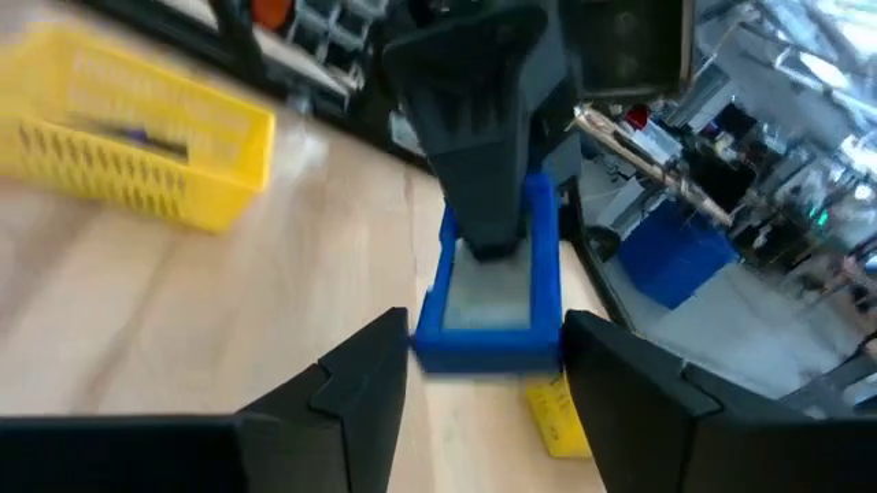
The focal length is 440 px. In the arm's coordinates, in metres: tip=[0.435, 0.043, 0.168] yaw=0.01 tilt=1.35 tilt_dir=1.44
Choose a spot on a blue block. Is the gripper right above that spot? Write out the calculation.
Blue block: at (515, 349)
Going straight down, the gripper lands at: (484, 324)
Offset right in the picture ≈ 0.002 m
Offset up in the picture ≈ -0.014 m
Picture right, in the arm's axes = (cos(yaw), sin(yaw)) = (cos(0.01), sin(0.01)) = (1.000, 0.010)
Picture up, in the arm's axes = (-sin(yaw), cos(yaw)) = (-0.010, 1.000)
Move = offset right · picture right + offset up · picture up = 0.002 · (1.000, 0.010) + (-0.014) · (-0.010, 1.000) = (0.002, -0.014) m
New position = tip + move = (0.435, 0.043) + (0.002, -0.014) = (0.437, 0.029) m
Distance to move = √(0.002² + (-0.014)²) = 0.014 m
Lined up (within 0.02 m)? 0.014 < 0.02, so yes
